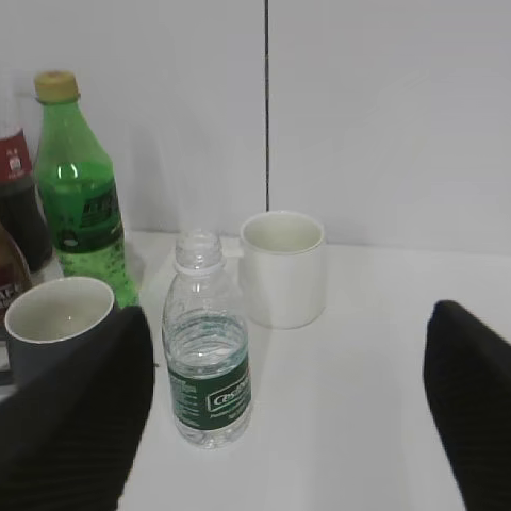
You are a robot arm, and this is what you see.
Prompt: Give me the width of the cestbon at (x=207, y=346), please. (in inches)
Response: 2

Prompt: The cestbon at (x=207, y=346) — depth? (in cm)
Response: 33

